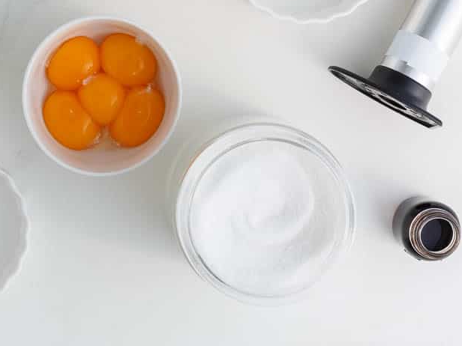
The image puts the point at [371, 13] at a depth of 653 millimetres.
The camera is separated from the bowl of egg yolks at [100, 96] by 616 millimetres.
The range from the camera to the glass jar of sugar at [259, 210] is 587 millimetres.
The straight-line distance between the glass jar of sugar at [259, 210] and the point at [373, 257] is 130 millimetres.
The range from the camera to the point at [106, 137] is 637 millimetres.
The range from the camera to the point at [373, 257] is 657 millimetres.
